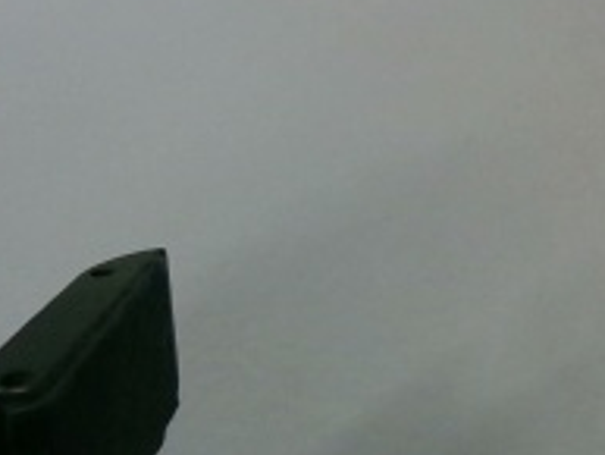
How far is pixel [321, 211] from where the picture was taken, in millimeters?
roughly 171 millimeters
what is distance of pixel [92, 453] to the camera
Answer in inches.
roughly 2.9 inches
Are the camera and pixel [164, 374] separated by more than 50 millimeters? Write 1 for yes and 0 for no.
1
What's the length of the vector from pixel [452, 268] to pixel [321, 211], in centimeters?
roughly 3.6 centimeters
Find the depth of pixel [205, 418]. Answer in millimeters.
roughly 144 millimeters
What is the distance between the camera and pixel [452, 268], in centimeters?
roughly 15.5 centimeters
